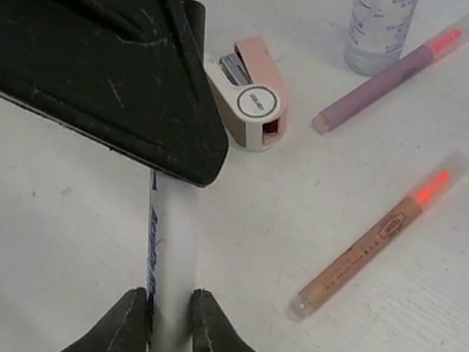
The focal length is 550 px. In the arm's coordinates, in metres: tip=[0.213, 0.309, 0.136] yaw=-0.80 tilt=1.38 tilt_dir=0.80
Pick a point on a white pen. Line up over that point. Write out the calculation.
White pen: pixel (158, 236)
Where the gripper would land: (168, 305)
Offset right in the picture ≈ 0.001 m
Offset up in the picture ≈ 0.012 m
Picture right, in the arm's axes = (cos(yaw), sin(yaw)) = (cos(-0.80), sin(-0.80)) = (0.697, -0.717)
Picture up, in the arm's axes = (-sin(yaw), cos(yaw)) = (0.717, 0.697)
Move = offset right × picture right + offset up × picture up = 0.001 × (0.697, -0.717) + 0.012 × (0.717, 0.697) = (0.009, 0.008) m
New position = tip + move = (0.213, 0.309) + (0.009, 0.008) = (0.222, 0.317) m
Distance to move = √(0.009² + 0.008²) = 0.012 m
Lined up before the move (within 0.02 m)? 0.012 < 0.02, so yes
